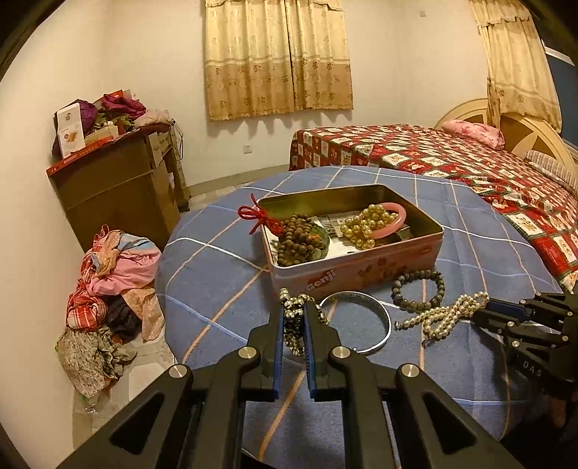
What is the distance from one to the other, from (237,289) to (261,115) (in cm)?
216.8

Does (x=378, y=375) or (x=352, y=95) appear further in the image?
(x=352, y=95)

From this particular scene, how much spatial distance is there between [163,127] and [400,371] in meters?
1.610

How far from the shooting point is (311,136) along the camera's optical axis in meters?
1.189

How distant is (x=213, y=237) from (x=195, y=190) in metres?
2.052

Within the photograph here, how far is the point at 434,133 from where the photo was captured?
140.4 centimetres

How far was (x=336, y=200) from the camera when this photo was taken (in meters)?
0.332

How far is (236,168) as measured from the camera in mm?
2205

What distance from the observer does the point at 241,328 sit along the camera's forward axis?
177 millimetres

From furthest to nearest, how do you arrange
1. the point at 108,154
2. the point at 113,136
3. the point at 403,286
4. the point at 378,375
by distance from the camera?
1. the point at 113,136
2. the point at 108,154
3. the point at 403,286
4. the point at 378,375

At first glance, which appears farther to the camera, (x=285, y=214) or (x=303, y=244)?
(x=285, y=214)

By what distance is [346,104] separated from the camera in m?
2.121

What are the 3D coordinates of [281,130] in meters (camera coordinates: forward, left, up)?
(2.156, 0.075, 1.066)

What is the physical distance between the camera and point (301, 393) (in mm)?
125

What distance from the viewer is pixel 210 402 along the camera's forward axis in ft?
0.154

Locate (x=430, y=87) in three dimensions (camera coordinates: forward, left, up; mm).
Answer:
(1892, -1674, 1809)

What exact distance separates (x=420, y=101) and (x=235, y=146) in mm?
2305

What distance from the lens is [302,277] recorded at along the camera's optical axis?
190mm

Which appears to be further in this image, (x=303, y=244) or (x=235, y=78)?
(x=235, y=78)

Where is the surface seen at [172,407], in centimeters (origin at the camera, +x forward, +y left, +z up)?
(4.3, 3.3, -4.7)

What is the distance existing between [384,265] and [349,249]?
0.223 ft

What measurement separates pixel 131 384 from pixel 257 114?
7.221 ft

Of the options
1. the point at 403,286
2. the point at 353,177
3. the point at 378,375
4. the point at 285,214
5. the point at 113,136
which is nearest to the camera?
the point at 378,375
